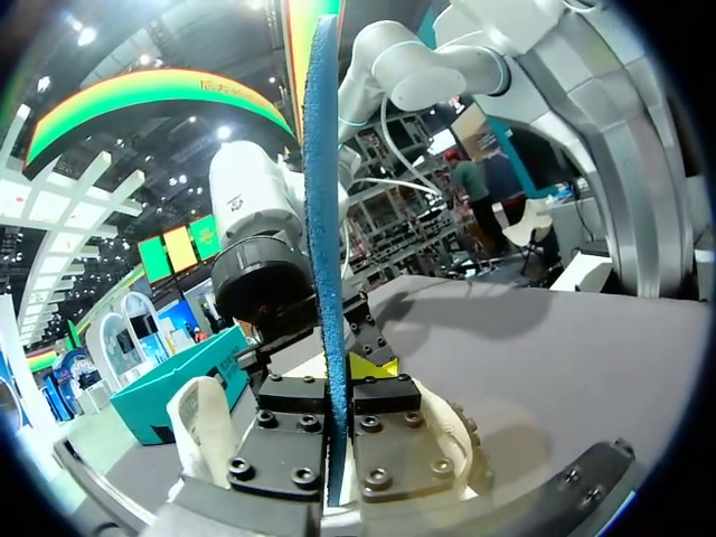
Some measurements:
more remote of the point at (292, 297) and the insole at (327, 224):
the point at (292, 297)
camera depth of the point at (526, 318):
260 mm
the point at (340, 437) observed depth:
75 mm
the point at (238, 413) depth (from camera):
375 mm
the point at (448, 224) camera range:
2632 mm
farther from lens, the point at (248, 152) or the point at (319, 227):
the point at (248, 152)
